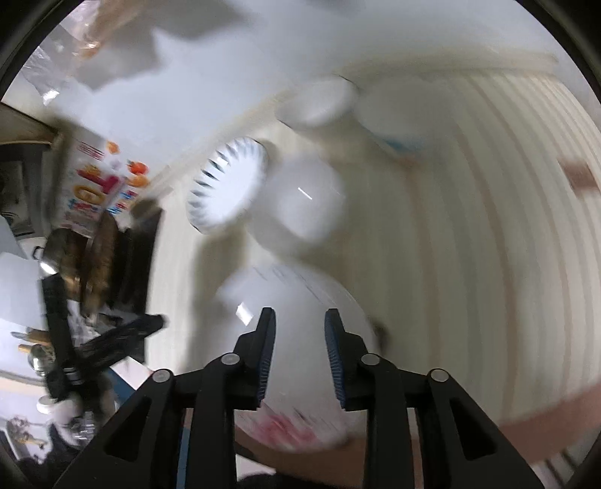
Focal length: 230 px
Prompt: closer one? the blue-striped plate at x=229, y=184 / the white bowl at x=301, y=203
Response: the white bowl

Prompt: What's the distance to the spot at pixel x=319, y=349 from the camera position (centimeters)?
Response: approx. 21.5 centimeters

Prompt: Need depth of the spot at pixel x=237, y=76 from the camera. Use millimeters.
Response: approx. 265 millimeters

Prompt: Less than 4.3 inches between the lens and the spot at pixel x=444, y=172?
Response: no

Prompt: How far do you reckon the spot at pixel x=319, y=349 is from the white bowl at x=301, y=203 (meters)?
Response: approx. 0.183 meters

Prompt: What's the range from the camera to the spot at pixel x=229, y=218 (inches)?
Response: approx. 14.4 inches

